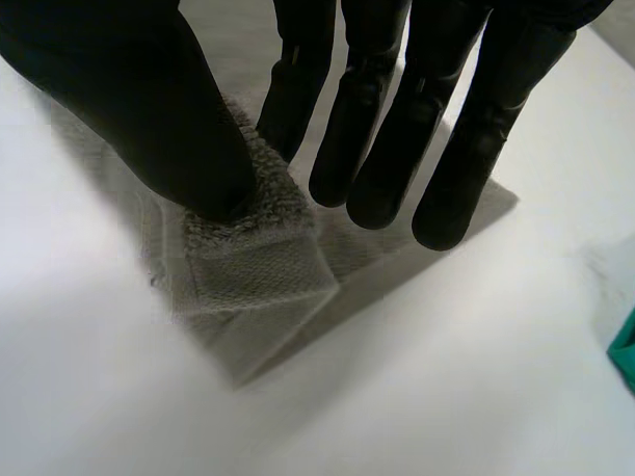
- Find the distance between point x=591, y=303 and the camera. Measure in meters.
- Estimated at 0.301 meters.
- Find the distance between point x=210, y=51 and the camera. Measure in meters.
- Estimated at 0.296 meters.
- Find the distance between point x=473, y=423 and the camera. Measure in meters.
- Estimated at 0.226 meters.
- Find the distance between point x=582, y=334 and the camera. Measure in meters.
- Estimated at 0.284 meters.
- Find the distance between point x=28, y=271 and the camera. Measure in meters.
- Estimated at 0.192 meters.
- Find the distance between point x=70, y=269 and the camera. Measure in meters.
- Estimated at 0.198 meters.
